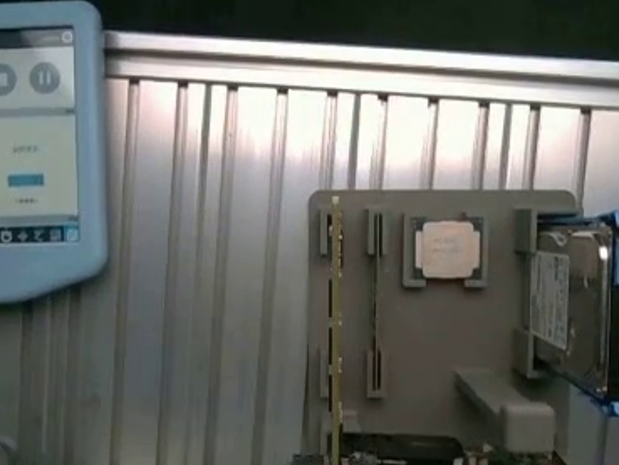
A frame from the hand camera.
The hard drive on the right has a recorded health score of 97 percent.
**how far away is the grey parts holder seen at (457, 356) from the camera in this shot
(in cm) Format: JSON**
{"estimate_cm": 52.6}

**Estimate the real-world distance between the spot at (37, 435) and the grey parts holder seen at (457, 356). (in cm) Format: JSON**
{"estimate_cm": 35.3}

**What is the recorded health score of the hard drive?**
The hard drive's recorded health score is 97 percent.

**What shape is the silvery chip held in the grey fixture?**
Square

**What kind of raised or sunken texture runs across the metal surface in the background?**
Grooves

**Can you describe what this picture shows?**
A grey holder with a processor chip, upright circuit boards and a hard drive sits against a grooved metal surface, with a pale blue framed touchscreen at the left.

**How much distance separates the camera from the spot at (381, 145)? (in cm) Format: JSON**
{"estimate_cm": 53.5}

